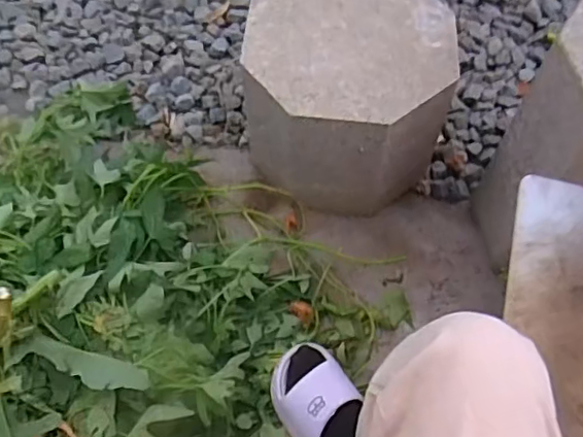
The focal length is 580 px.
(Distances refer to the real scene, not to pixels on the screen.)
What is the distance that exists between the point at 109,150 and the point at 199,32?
0.32m

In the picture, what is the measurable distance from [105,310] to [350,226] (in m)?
0.38

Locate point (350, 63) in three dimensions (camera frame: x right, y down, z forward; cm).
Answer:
(7.7, -20.2, 74.2)

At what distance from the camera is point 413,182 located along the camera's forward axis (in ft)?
3.01

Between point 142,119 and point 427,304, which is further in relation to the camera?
point 142,119

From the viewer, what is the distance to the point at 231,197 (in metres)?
0.92

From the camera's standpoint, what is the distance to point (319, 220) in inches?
35.26

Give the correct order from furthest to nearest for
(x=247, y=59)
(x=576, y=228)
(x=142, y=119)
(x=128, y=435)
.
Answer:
(x=142, y=119) > (x=247, y=59) > (x=128, y=435) > (x=576, y=228)

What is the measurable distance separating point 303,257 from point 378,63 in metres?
0.30

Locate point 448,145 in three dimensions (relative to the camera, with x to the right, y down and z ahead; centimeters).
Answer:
(26.7, -12.3, 96.7)

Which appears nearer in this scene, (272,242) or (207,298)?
(207,298)

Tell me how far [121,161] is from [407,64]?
44.7cm

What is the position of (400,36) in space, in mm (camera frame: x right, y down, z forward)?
(147, -246, 768)

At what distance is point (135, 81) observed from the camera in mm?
1061

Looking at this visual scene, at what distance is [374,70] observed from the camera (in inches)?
28.99

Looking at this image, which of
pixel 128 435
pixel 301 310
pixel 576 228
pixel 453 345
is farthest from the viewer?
pixel 301 310

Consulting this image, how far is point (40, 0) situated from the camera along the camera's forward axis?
1157mm

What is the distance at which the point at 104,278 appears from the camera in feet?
2.42

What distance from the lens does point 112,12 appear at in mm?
1134

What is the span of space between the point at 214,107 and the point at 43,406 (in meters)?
0.56

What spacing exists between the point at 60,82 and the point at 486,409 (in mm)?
972

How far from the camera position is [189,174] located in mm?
852

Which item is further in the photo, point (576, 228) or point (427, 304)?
point (427, 304)
